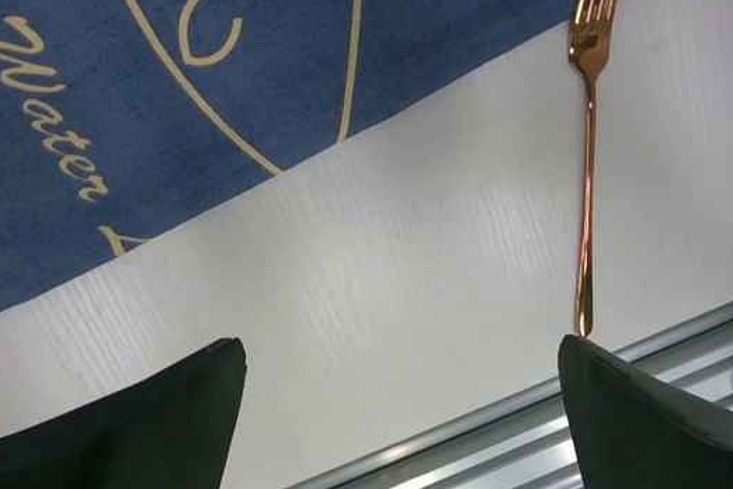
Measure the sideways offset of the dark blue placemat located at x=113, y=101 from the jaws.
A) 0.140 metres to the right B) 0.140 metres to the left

B) 0.140 metres to the left

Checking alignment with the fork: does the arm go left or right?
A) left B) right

B) right

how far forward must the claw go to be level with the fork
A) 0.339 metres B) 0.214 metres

B) 0.214 metres

